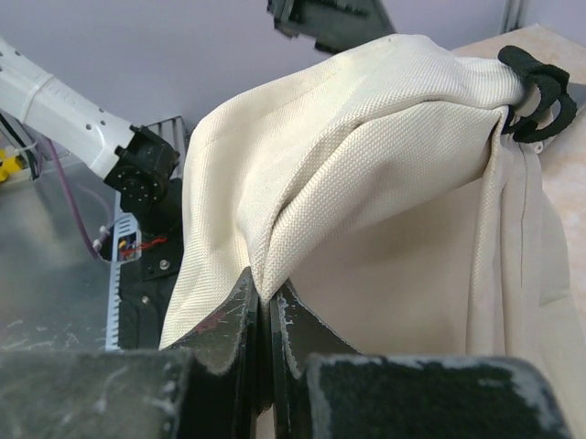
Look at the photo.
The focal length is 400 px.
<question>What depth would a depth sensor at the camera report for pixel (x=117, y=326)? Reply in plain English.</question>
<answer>From where the picture was taken, pixel (x=117, y=326) is about 480 mm away.</answer>
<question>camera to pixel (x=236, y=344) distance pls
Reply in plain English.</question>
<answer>The depth at pixel (x=236, y=344) is 78 mm.</answer>
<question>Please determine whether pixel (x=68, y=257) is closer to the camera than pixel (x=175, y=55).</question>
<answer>Yes.</answer>
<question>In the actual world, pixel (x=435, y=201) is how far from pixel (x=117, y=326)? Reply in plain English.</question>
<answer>Going straight from pixel (x=435, y=201) to pixel (x=117, y=326) covers 446 mm.</answer>
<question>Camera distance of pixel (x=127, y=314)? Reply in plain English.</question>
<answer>Pixel (x=127, y=314) appears at a camera distance of 490 mm.</answer>
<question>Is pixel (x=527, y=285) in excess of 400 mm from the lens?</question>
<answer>No.</answer>
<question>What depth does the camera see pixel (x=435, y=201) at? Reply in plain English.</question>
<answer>Pixel (x=435, y=201) has a depth from the camera of 158 mm.</answer>
